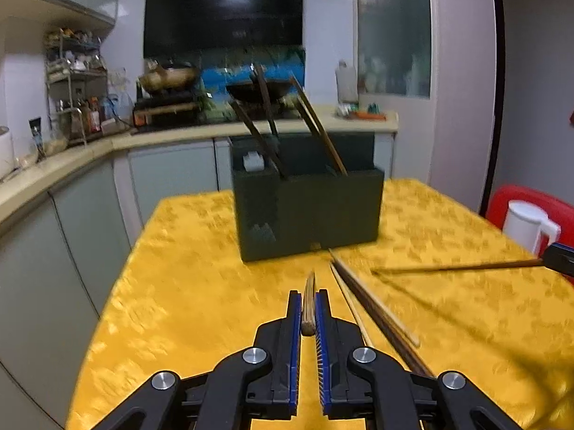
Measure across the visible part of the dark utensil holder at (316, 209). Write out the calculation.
True span ≈ 16.0 cm
Edges: (304, 135), (314, 249)
Span in pixels = √((314 - 304)² + (249 - 135)²) = 114 px
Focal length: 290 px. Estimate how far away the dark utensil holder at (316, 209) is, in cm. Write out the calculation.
Distance from the camera = focal length × true span / span in pixels = 290 × 16.0 / 114 = 40.7 cm
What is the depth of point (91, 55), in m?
1.000
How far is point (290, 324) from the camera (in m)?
0.096
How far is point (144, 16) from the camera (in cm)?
101.6
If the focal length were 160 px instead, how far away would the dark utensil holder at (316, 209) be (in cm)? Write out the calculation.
Distance from the camera = focal length × true span / span in pixels = 160 × 16.0 / 114 = 22.5 cm
